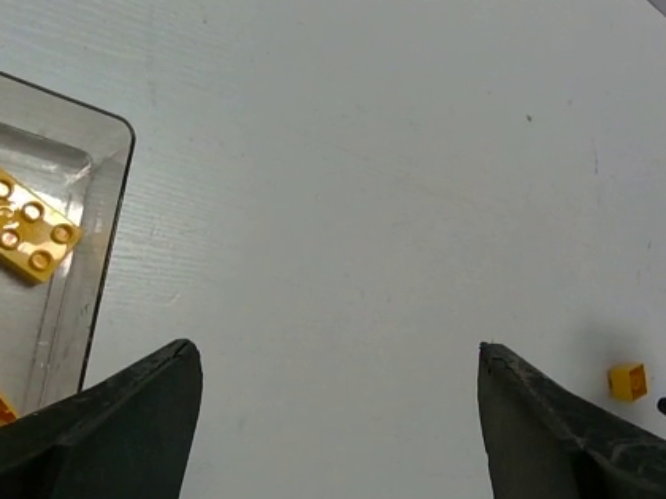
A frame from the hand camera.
Prompt: does the spot at pixel <143, 178> sit further than 18 cm away from the lens
(yes/no)
Response: Yes.

Prompt: Work out how far the spot at pixel <151, 78> is from the camera's viewpoint. Roughly is fine.
Response: Depth: 36 cm.

Prompt: Quick check: how far is the spot at pixel <363, 241> from the spot at pixel <638, 350>? Roughly is fine.
Response: Somewhere around 38 cm.

